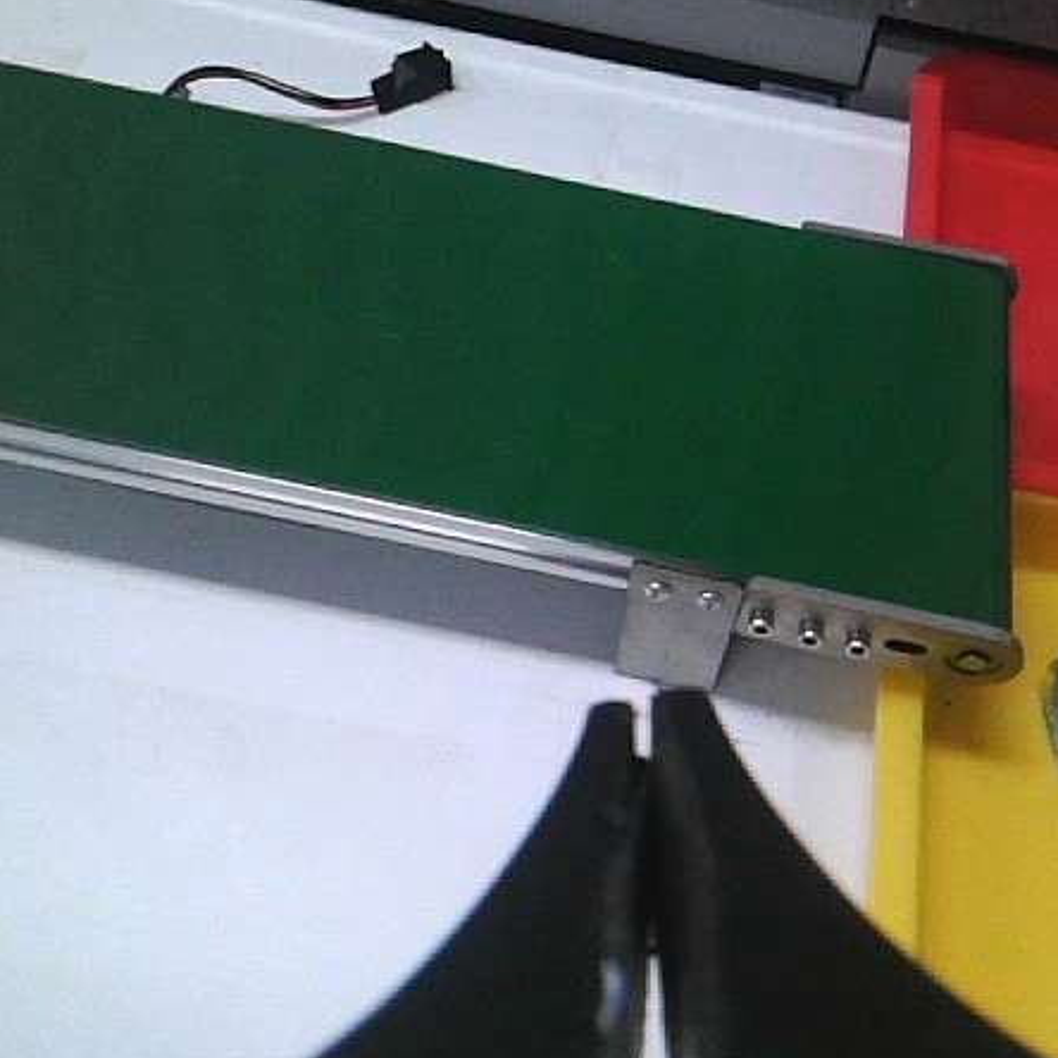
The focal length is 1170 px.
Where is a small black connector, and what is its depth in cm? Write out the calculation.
Position in the image: (420, 72)
Edges: (371, 93), (449, 62)
Span in pixels = √((449 − 371)² + (93 − 62)²) = 84 px
True span ≈ 3.9 cm
Distance from the camera = focal length × true span / span in pixels = 1170 × 3.9 / 84 = 54.3 cm
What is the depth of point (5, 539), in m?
0.395
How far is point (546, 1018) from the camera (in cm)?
6.4
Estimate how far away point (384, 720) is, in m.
0.371
